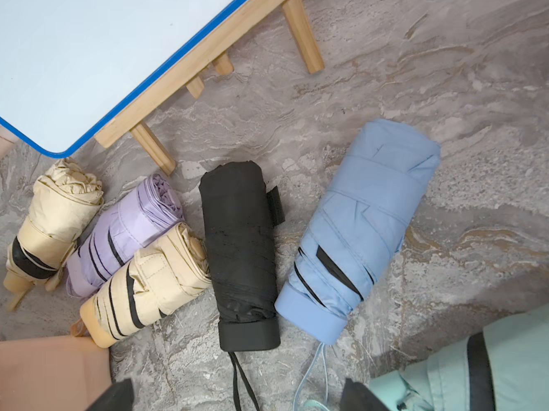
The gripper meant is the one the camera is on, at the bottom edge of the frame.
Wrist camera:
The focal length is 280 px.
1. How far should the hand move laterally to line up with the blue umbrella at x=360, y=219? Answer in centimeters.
Right 8.5 centimeters
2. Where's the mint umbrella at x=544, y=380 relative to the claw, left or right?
Right
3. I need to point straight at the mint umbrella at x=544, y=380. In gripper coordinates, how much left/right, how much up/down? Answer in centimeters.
Right 16.3 centimeters and down 4.2 centimeters
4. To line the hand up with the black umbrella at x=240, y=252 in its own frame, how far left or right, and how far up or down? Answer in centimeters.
Left 0.1 centimeters and down 2.6 centimeters
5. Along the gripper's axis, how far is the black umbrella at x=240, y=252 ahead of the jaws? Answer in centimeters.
14.3 centimeters
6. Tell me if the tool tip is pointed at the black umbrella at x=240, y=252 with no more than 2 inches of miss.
Yes
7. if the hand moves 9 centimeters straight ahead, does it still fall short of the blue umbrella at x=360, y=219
Yes
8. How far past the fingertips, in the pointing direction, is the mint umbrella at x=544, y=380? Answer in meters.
0.040 meters
